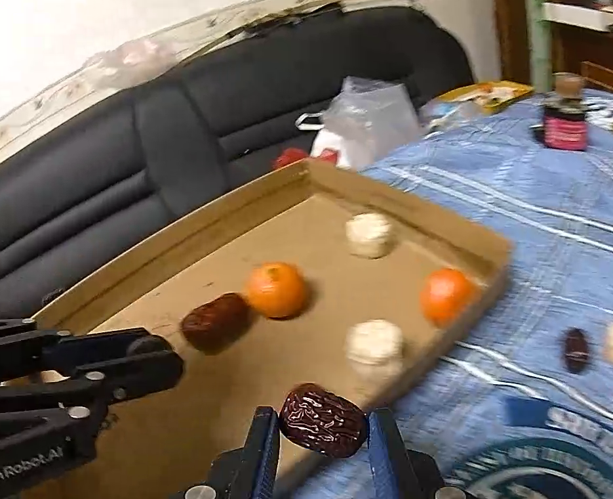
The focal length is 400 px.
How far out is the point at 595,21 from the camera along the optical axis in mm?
742

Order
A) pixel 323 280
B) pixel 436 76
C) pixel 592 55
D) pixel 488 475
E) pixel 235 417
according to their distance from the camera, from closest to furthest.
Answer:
1. pixel 488 475
2. pixel 235 417
3. pixel 323 280
4. pixel 592 55
5. pixel 436 76

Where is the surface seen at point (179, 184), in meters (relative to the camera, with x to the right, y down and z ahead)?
(-0.329, -0.176, 1.012)

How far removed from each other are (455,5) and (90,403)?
1.72 meters

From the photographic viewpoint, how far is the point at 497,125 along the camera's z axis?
0.44 meters

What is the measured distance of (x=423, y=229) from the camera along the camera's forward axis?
0.28m

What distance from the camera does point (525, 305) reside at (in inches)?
9.01

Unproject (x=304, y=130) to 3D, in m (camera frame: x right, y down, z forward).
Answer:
(-0.007, -0.327, 1.070)

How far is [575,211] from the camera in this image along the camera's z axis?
0.873 ft

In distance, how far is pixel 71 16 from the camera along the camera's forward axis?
922 millimetres

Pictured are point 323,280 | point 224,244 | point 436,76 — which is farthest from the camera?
point 436,76

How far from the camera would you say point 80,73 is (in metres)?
1.02

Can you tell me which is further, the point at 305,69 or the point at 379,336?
the point at 305,69

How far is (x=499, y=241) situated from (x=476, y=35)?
61.42 inches

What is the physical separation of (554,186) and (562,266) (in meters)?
0.08

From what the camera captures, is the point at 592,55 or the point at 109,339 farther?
the point at 592,55

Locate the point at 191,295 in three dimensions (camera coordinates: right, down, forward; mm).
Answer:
(-84, 32, 286)

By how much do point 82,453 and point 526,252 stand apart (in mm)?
295

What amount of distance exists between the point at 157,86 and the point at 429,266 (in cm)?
99.4

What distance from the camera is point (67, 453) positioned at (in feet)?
0.33

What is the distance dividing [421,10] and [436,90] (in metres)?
0.30

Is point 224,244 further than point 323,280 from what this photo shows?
Yes

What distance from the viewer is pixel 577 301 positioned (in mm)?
220
